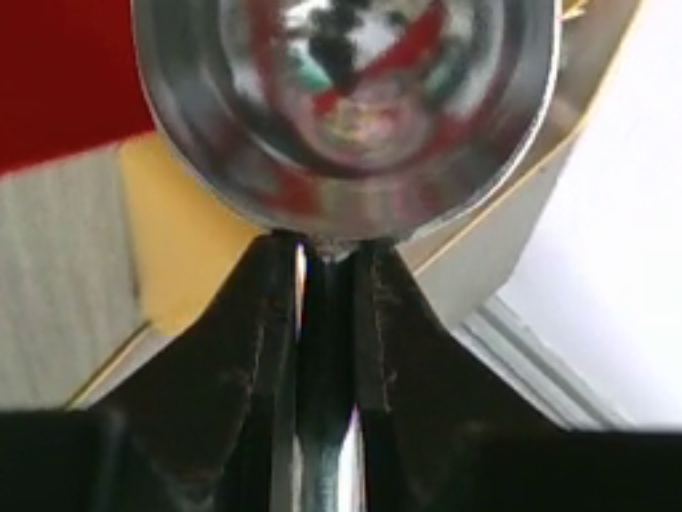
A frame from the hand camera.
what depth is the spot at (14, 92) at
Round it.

Roughly 17 centimetres

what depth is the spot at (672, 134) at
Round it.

Roughly 61 centimetres

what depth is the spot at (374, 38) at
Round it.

Roughly 13 centimetres

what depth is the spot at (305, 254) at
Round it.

Roughly 13 centimetres

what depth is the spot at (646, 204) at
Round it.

Roughly 67 centimetres

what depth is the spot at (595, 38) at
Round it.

Roughly 39 centimetres

